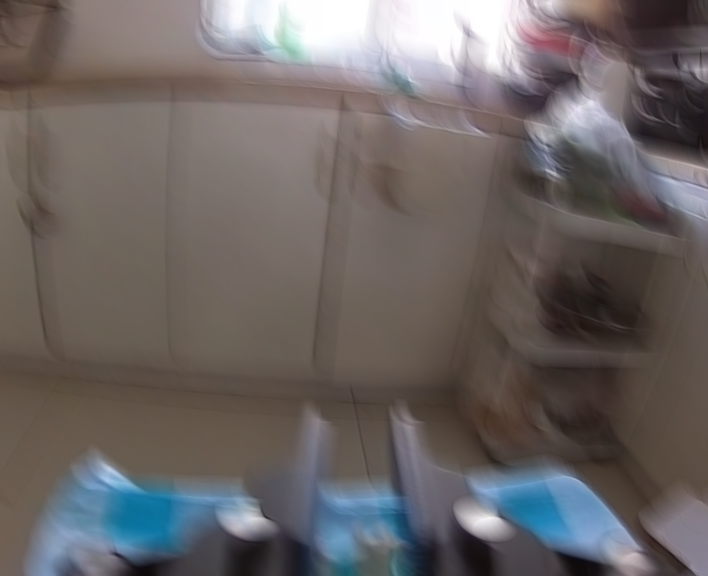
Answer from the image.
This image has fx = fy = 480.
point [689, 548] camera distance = 0.498m
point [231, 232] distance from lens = 1.054m
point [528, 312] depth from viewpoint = 0.931m
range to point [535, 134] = 0.921m
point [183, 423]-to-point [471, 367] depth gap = 0.161m
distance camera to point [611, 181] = 0.814m
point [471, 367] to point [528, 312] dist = 0.339m
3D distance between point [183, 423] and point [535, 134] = 1.027m
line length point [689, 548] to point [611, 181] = 0.664m
